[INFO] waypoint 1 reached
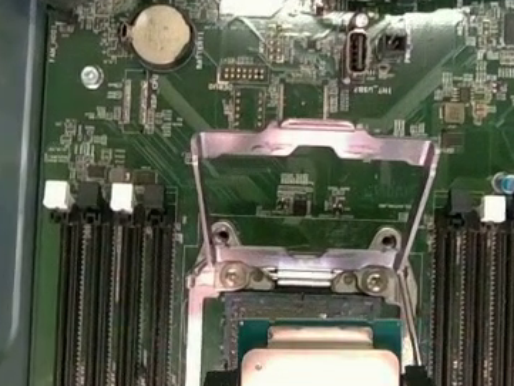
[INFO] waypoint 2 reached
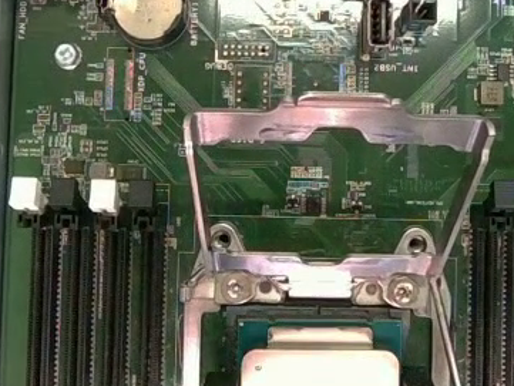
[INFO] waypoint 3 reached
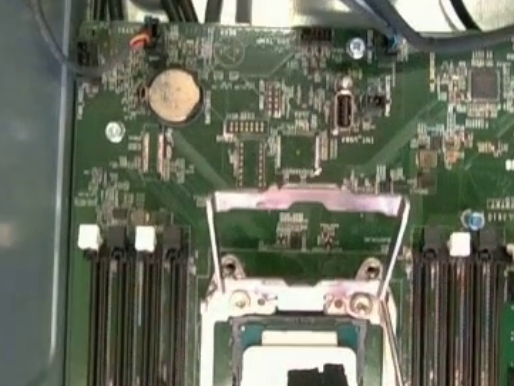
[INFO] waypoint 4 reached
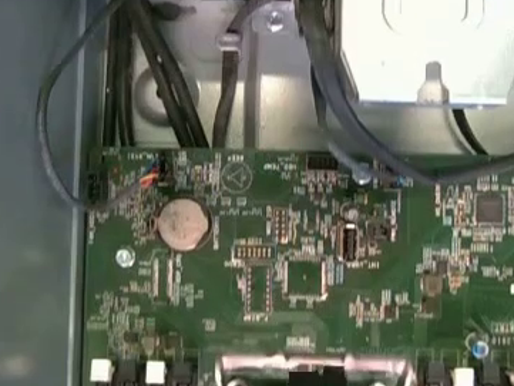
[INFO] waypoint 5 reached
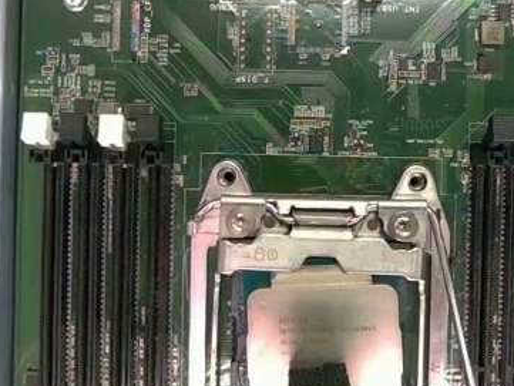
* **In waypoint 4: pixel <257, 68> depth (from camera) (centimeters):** 24.2
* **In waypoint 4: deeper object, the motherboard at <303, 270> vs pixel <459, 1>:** motherboard at <303, 270>
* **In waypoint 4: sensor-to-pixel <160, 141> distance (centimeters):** 24.7
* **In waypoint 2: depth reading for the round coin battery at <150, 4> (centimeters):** 15.8
